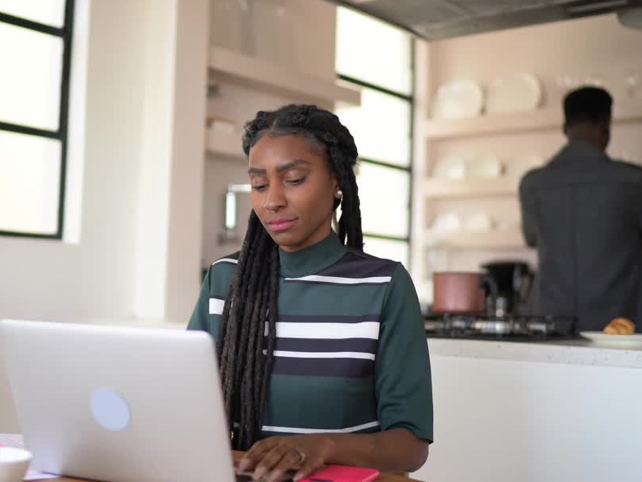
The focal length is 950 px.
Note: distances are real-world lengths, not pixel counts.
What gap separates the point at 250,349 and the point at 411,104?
476 cm

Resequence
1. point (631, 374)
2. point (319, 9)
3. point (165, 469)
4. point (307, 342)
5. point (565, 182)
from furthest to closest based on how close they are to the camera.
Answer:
point (319, 9), point (565, 182), point (631, 374), point (307, 342), point (165, 469)

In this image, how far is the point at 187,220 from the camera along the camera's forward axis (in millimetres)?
4052

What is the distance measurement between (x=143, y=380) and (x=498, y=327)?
1.59 metres

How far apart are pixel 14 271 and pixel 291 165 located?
238 centimetres

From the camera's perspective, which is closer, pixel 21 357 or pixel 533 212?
pixel 21 357

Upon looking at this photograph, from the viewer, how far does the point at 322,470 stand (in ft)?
3.99

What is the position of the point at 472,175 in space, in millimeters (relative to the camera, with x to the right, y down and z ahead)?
(915, -399, 5843)

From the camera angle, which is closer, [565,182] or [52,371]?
[52,371]

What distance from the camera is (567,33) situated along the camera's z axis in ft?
18.4

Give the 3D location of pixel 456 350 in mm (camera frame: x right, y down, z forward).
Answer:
(340, 276, 2423)

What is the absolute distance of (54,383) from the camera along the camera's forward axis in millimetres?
1086

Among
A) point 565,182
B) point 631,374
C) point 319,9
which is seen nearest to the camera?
point 631,374

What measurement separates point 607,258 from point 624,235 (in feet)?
0.34

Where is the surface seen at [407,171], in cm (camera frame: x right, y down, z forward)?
(55, -45, 612)

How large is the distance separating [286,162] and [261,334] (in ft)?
0.94

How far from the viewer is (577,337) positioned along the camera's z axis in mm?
2517

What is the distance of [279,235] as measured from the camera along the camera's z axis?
5.17 feet

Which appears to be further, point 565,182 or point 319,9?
point 319,9

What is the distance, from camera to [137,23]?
13.5 feet

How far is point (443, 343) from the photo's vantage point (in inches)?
96.0

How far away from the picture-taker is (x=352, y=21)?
5.86 m

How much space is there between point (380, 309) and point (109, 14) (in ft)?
9.41
